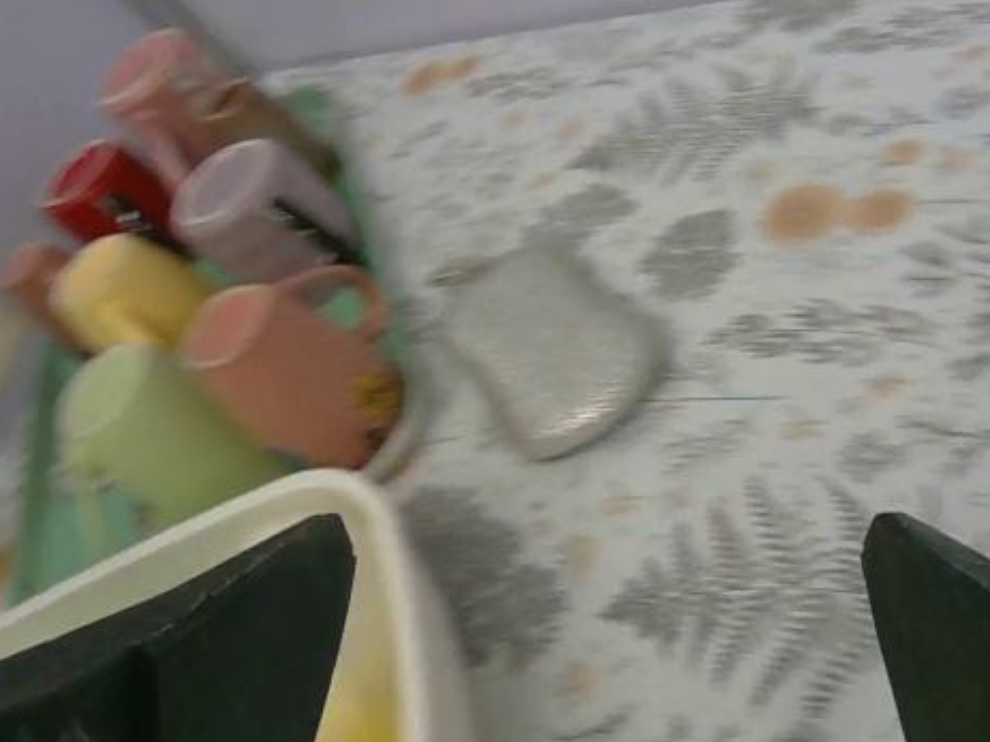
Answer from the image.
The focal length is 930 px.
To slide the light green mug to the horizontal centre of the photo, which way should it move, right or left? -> Right
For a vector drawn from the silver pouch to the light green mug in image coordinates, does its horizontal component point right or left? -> Left
